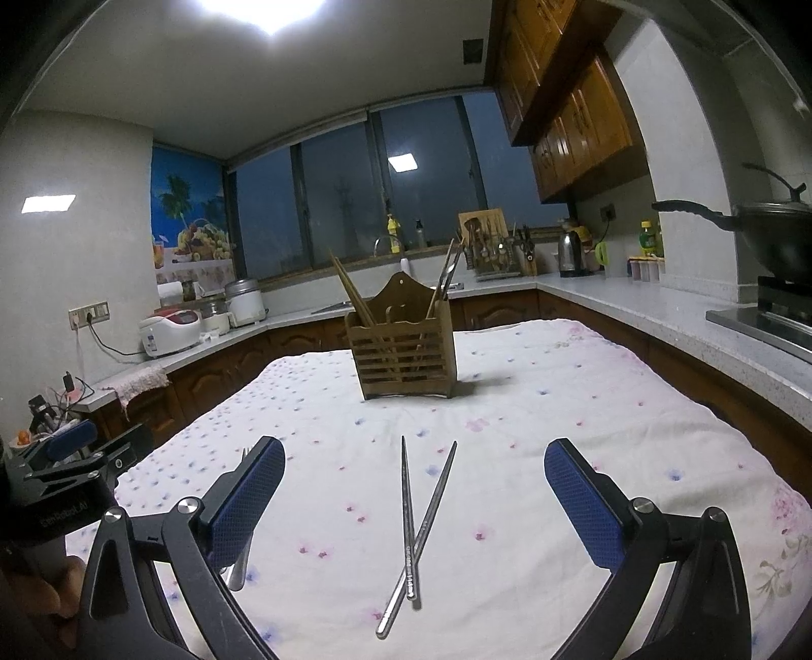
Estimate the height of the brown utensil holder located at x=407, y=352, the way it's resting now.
0.155 m.
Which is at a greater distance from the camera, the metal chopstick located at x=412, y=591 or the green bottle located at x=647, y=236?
The green bottle.
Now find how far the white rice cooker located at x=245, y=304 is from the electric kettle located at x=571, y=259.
1.896 m.
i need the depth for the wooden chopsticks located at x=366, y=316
0.502 m.
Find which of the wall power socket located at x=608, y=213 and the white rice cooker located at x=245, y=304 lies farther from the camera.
The white rice cooker.
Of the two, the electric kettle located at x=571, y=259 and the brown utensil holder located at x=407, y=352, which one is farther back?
The electric kettle.
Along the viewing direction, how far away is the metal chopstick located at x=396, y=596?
0.152 m.
